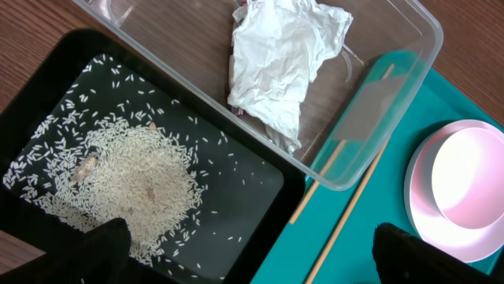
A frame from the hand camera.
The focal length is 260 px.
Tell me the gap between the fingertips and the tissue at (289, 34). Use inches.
8.5
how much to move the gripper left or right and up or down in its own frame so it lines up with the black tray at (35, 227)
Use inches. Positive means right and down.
(-8.1, 4.2)
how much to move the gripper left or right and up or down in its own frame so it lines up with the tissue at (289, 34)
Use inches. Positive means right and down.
(1.4, -2.2)
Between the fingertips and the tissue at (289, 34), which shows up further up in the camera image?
the tissue at (289, 34)
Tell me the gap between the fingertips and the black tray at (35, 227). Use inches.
10.1
